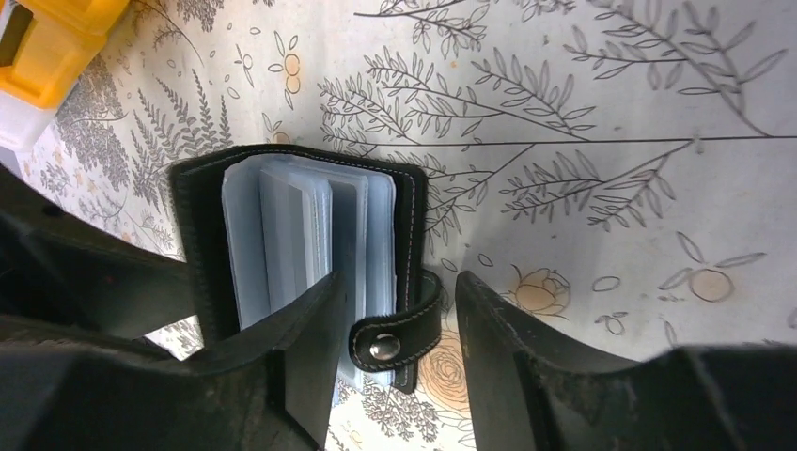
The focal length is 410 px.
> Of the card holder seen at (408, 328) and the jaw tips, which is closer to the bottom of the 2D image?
the card holder seen at (408, 328)
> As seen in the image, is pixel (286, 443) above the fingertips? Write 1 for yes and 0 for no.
0
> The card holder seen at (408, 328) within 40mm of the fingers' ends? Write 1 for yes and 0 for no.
1
